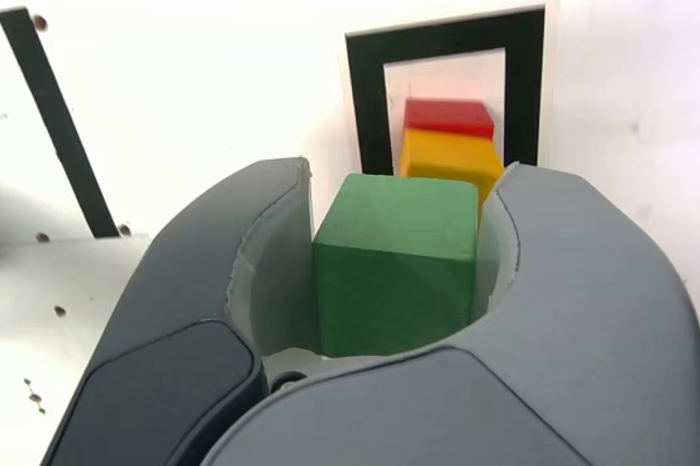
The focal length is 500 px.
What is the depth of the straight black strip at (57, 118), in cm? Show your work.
Real size ≈ 14.7 cm
Endpoints: (11, 10), (108, 236)
Apparent size = √((108 - 11)² + (236 - 10)²) = 246 px
Distance from the camera = focal length × real size / apparent size = 500 × 14.7 / 246 = 29.9 cm
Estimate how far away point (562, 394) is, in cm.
5.6
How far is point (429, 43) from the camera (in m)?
0.25
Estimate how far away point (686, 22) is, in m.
0.23
